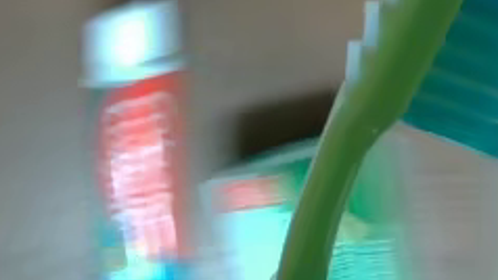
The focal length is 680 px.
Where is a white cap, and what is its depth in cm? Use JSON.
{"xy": [132, 34], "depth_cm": 23.2}
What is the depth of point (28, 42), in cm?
24.5
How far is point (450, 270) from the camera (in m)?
0.287
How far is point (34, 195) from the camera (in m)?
0.256
